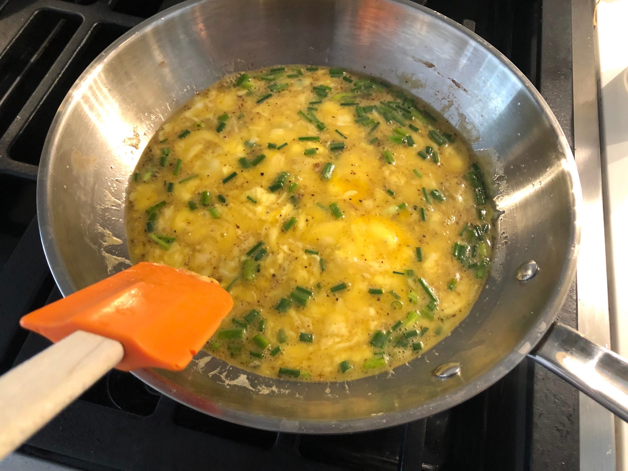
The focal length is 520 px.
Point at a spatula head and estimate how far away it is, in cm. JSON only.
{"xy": [140, 314], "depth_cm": 21.9}
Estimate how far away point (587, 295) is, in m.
0.32
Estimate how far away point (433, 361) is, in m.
0.31
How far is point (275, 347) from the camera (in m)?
0.31
